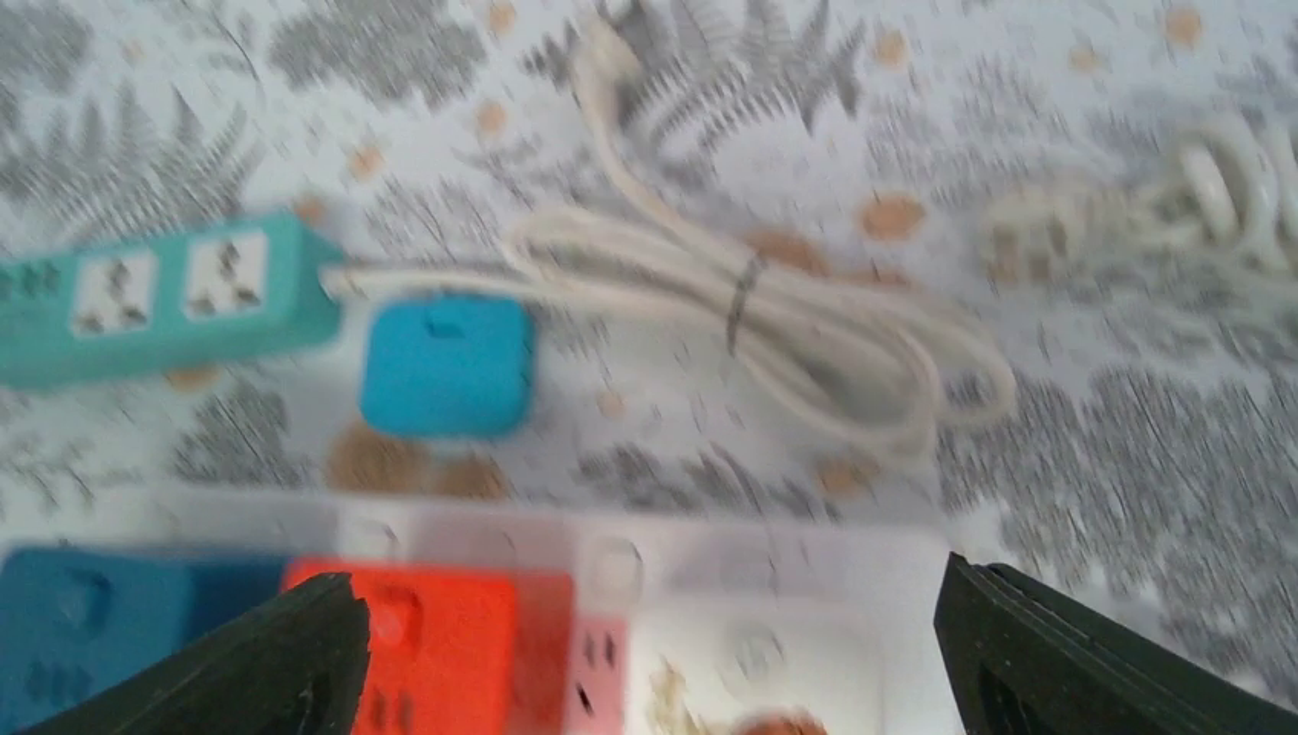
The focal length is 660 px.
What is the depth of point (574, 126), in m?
0.294
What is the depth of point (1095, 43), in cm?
27.0
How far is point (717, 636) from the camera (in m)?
0.144
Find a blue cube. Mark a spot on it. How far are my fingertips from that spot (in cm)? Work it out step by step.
Where the fingertips would meet: at (665, 607), depth ≈ 9.5 cm
Blue cube: at (447, 363), depth ≈ 25.1 cm
Forward = object depth - fingertip depth = 25.1 - 9.5 = 15.6 cm
Right of the fingertips ≈ -8.0 cm
Down from the fingertips ≈ -3.8 cm
Total distance = √(forward² + right² + down²) = √(15.6² + (-8.0)² + (-3.8)²) = 17.9 cm
